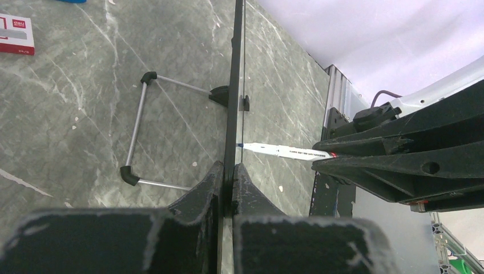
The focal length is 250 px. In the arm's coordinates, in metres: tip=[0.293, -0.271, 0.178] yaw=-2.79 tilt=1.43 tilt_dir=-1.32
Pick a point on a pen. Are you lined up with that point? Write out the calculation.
Pen: at (311, 155)
Where the gripper would land if it went straight down: (147, 216)
Gap right in the image: about 0.079 m
Gap up in the image: about 0.031 m
Image right, in the arm's axes = (cos(yaw), sin(yaw)) = (cos(-2.79), sin(-2.79)) = (-0.939, -0.344)
Image up, in the arm's axes = (-sin(yaw), cos(yaw)) = (0.344, -0.939)
Move = gap right * image right + gap up * image up = 0.079 * (-0.939, -0.344) + 0.031 * (0.344, -0.939) = (-0.064, -0.056) m
New position = tip + move = (0.293, -0.271) + (-0.064, -0.056) = (0.229, -0.327) m
Length of the move = sqrt((-0.064)^2 + (-0.056)^2) = 0.085 m
Lined up (within 0.02 m)? 0.085 >= 0.02, so no
